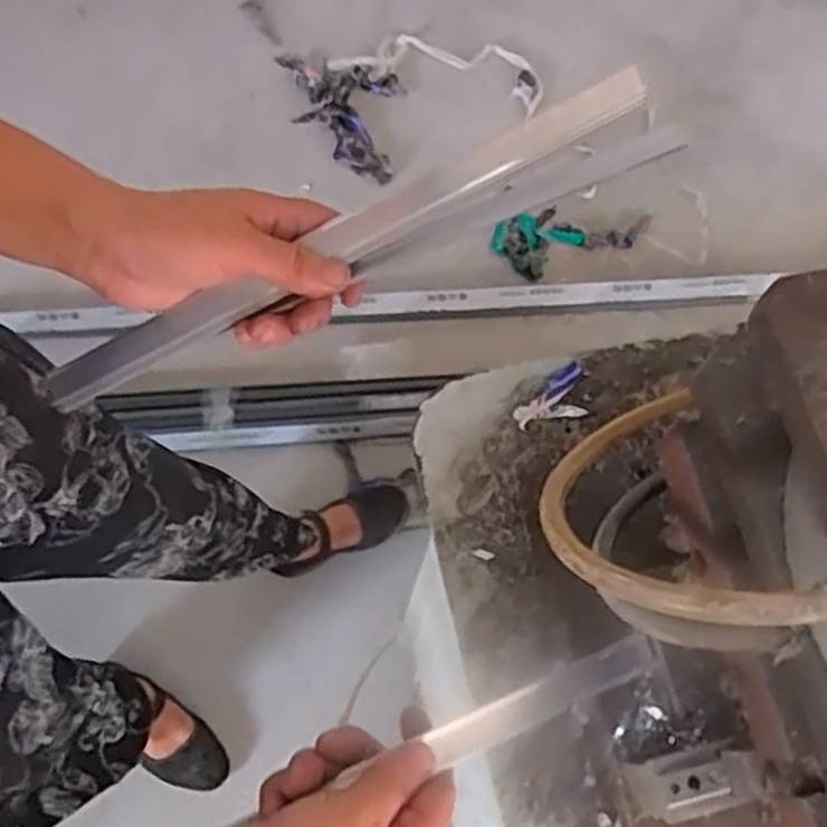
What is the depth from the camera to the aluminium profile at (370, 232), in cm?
44.8
